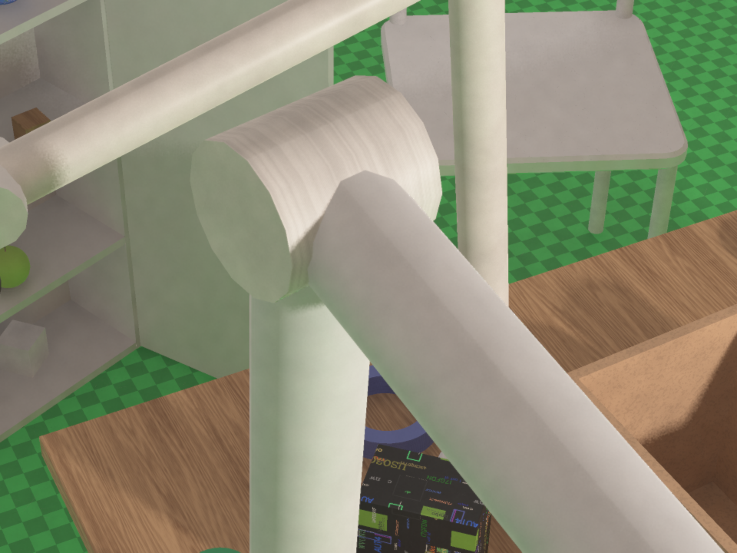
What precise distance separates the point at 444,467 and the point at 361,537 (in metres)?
0.087

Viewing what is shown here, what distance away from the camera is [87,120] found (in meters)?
1.084

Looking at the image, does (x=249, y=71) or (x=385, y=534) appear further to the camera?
(x=385, y=534)

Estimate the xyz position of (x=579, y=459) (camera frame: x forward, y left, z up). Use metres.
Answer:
(0.748, -0.096, -0.083)

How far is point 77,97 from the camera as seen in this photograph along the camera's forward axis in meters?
2.527

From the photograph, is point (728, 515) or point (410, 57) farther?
point (410, 57)

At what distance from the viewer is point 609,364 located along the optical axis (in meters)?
1.354

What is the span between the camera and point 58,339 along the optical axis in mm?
2788

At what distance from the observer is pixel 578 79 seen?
8.562 ft

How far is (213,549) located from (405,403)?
1.817ft

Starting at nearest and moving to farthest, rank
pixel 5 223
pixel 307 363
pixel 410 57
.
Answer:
pixel 307 363
pixel 5 223
pixel 410 57

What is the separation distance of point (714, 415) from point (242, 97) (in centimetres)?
105.1

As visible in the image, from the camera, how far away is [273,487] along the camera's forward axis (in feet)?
3.337

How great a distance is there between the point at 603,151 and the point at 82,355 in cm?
93.6

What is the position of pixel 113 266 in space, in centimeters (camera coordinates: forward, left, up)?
(271.0, 42.0, 1.6)

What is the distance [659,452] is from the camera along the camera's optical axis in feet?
4.824

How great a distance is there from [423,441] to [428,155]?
0.729 metres

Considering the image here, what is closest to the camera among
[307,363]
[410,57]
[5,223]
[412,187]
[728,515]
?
[412,187]

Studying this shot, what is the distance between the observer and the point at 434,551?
130.6 cm

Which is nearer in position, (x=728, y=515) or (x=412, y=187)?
(x=412, y=187)

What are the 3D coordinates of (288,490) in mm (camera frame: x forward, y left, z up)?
(1011, 49, -131)

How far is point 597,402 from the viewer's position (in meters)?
1.319

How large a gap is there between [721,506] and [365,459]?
33.4 cm
